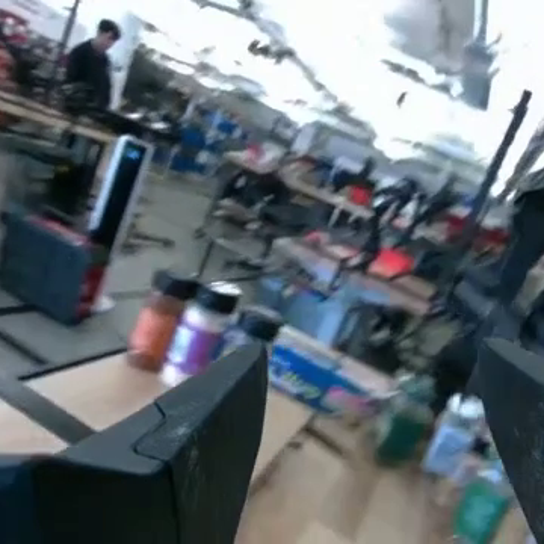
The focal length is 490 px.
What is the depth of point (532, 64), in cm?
399.5
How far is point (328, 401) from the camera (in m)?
0.685
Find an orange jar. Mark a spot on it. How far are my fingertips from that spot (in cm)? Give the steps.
Where the fingertips would meet: at (368, 362), depth ≈ 11.0 cm
Orange jar: at (174, 287), depth ≈ 48.1 cm
Ahead = object depth - fingertip depth = 48.1 - 11.0 = 37.1 cm
Right of the fingertips ≈ -15.6 cm
Down from the fingertips ≈ -0.8 cm
Straight-line distance = √(ahead² + right² + down²) = √(37.1² + (-15.6)² + (-0.8)²) = 40.3 cm
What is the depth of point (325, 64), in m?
4.410
